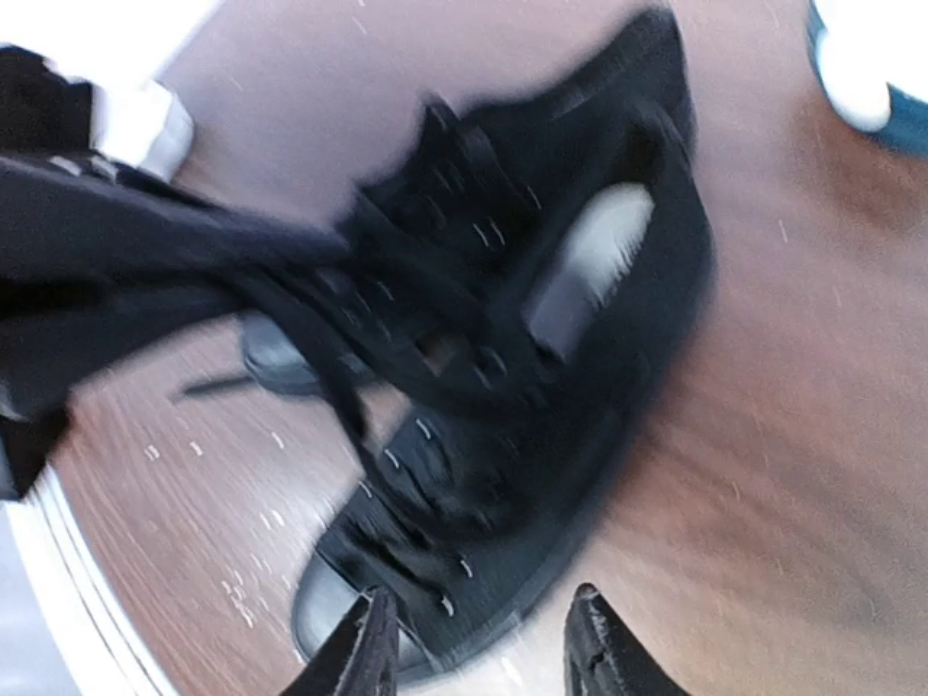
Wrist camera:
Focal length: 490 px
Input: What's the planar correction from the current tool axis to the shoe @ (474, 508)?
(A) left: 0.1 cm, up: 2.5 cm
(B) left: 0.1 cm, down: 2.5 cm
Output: (B)
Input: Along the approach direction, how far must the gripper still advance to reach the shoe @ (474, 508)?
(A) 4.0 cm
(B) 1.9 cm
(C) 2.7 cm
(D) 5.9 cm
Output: (D)
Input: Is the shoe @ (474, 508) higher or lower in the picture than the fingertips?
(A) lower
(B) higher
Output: (B)
